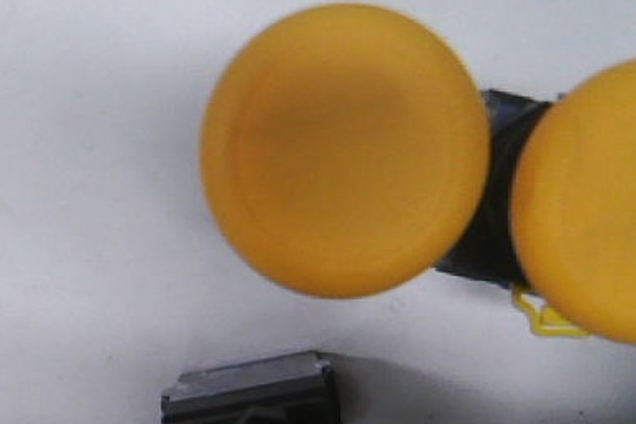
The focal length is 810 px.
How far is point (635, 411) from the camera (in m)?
0.186
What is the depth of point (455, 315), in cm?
18.4
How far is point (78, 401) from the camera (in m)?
0.190
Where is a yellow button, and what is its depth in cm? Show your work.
Position in the image: (347, 130)
Endpoints: (214, 214), (474, 84)
Apparent span = sqrt((474 - 214)^2 + (214 - 84)^2) = 291 px
Real span ≈ 3.8 cm
Depth = focal length * real span / apparent span = 810 * 3.8 / 291 = 10.6 cm
